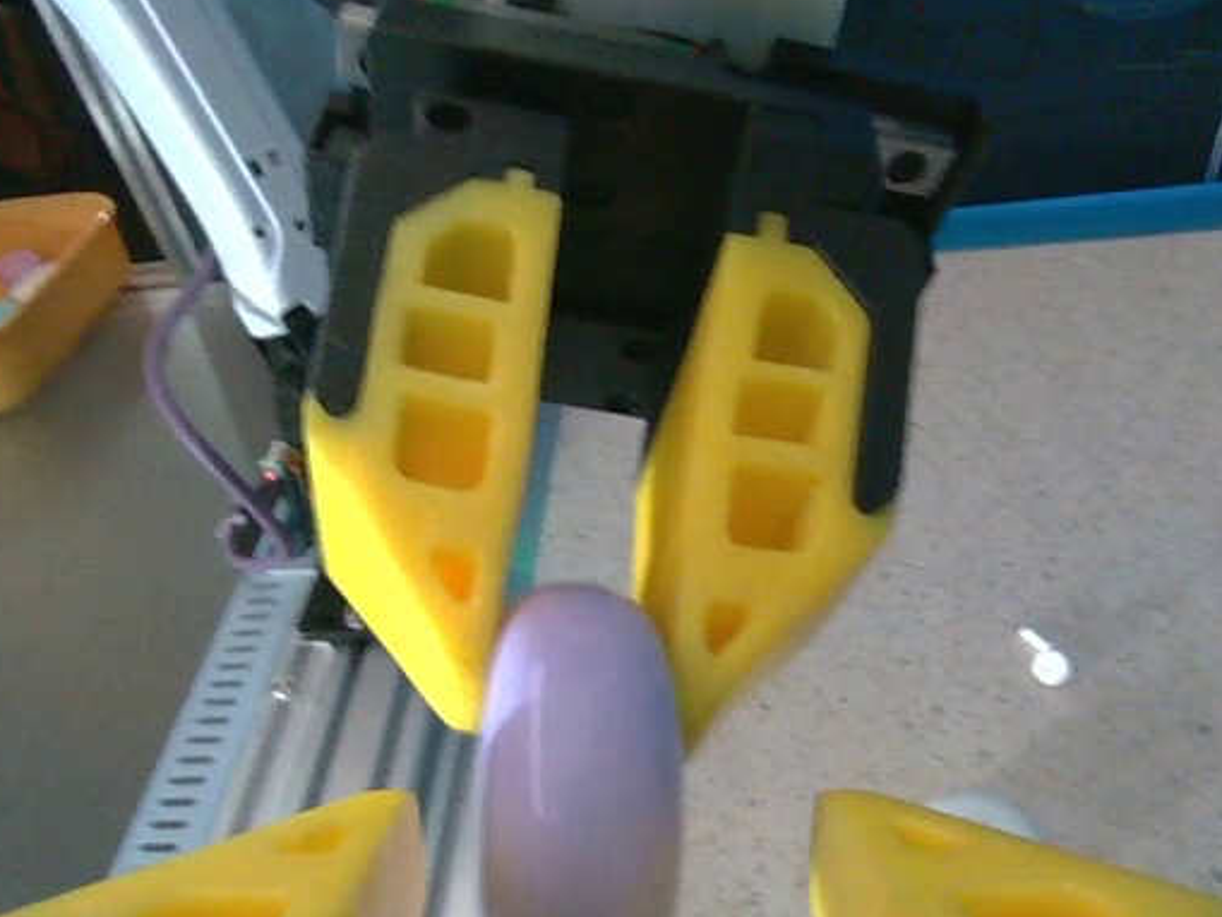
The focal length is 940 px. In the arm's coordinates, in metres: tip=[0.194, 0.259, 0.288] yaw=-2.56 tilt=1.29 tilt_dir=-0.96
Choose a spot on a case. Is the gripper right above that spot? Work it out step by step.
Case: at (579, 829)
Spot straight below the gripper: (615, 838)
Gap right in the image ≈ -0.003 m
Gap up in the image ≈ -0.004 m
Image right, in the arm's axes = (cos(yaw), sin(yaw)) = (cos(-2.56), sin(-2.56)) = (-0.836, -0.549)
Image up, in the arm's axes = (-sin(yaw), cos(yaw)) = (0.549, -0.836)
Move = gap right × image right + gap up × image up = -0.003 × (-0.836, -0.549) + (-0.004) × (0.549, -0.836) = (0.000, 0.005) m
Target = tip + move = (0.194, 0.259) + (0.000, 0.005) = (0.194, 0.264) m
Length of the move = √(0.000² + 0.005²) = 0.005 m
Lined up (within 0.02 m)? 0.005 < 0.02, so yes
